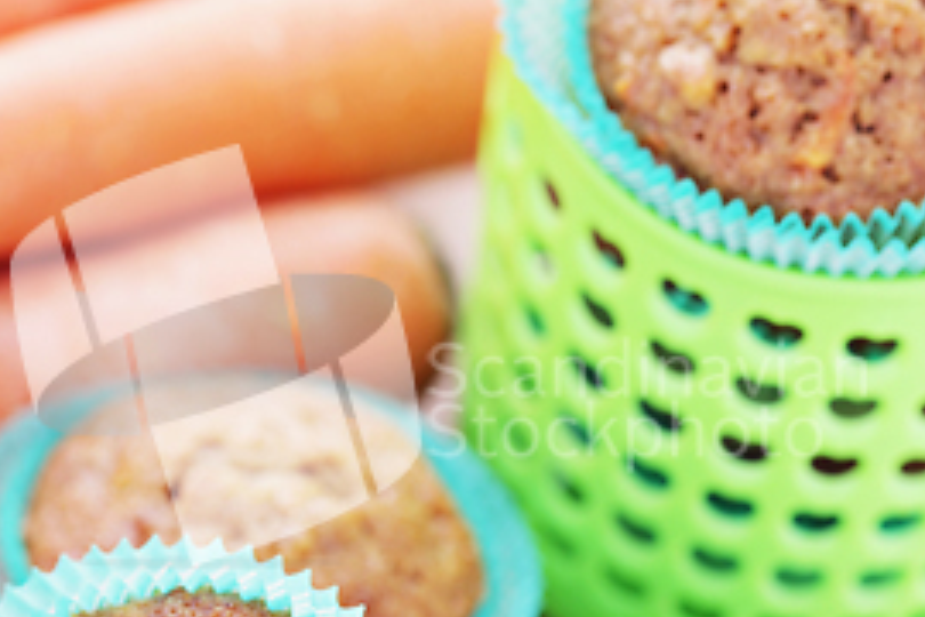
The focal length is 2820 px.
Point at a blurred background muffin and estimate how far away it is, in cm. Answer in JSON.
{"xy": [275, 509], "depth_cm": 38.4}
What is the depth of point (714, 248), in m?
0.366
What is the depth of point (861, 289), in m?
0.361
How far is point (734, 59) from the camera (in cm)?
36.3
